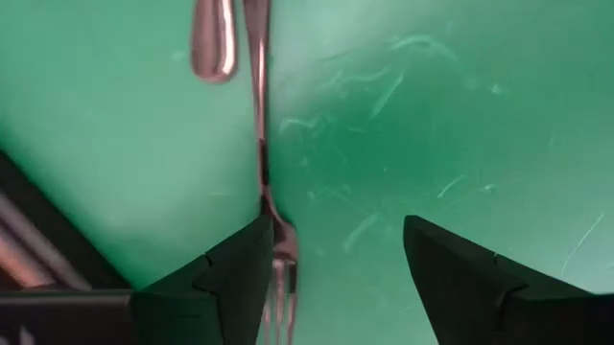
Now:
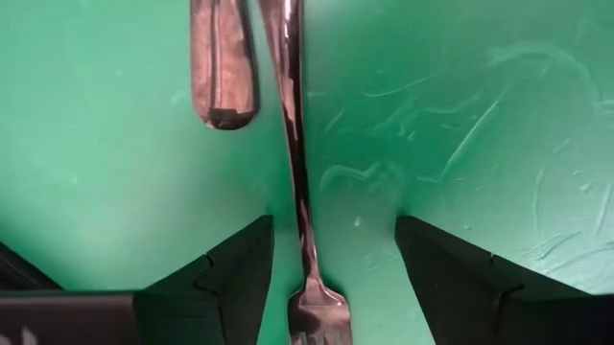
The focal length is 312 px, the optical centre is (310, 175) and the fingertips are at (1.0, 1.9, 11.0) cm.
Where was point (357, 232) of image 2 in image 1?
[304, 173]
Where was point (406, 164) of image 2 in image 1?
[339, 119]
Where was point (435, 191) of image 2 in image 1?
[359, 138]
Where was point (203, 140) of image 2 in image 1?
[195, 92]
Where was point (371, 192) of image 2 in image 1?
[315, 136]
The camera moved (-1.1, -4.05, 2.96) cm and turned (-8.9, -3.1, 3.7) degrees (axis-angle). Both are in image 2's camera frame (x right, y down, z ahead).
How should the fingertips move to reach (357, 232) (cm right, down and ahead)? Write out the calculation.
Same point in image 1: (304, 173)
Lens distortion: small
Corrected for the turn = (304, 173) rotated by (8.9, 3.1, -3.7) degrees = (319, 124)
Disparity in y = 124 - 232 = -108 px
Pixels from centre = 124 - 175 = -51 px
Depth = (focal length × move down - pixels from centre × move ahead) / disparity = (312 × (-4.05) - (-51) × 2.96) / (-108) = (-1263.6 - (-150.96)) / (-108) = -1112.64 / (-108) = 10.3 cm
Right of the camera = (x - centre x) × depth / focal length = (357 - 310) × 10.3 / 312 = 1.6 cm
Down from the camera = (y - centre y) × depth / focal length = (232 - 175) × 10.3 / 312 = 1.9 cm
Offset = (right, down, depth) - fingertips = (1.6, 1.9, 10.3) - (1.0, 1.9, 11.0) = (0.6, 0.0, -0.7) cm
Between the fingers? yes
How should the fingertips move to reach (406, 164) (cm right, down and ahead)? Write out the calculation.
Same point in image 1: (339, 119)
Lens distortion: small
Corrected for the turn = (339, 119) rotated by (8.9, 3.1, -3.7) degrees = (352, 64)
Disparity in y = 64 - 164 = -100 px
Pixels from centre = 64 - 175 = -111 px
Depth = (focal length × move down - pixels from centre × move ahead) / disparity = (312 × (-4.05) - (-111) × 2.96) / (-100) = (-1263.6 - (-328.56)) / (-100) = -935.04 / (-100) = 9.4 cm
Right of the camera = (x - centre x) × depth / focal length = (406 - 310) × 9.4 / 312 = 2.9 cm
Down from the camera = (y - centre y) × depth / focal length = (164 - 175) × 9.4 / 312 = -0.3 cm
Offset = (right, down, depth) - fingertips = (2.9, -0.3, 9.4) - (1.0, 1.9, 11.0) = (1.9, -2.2, -1.6) cm
Between the fingers? no
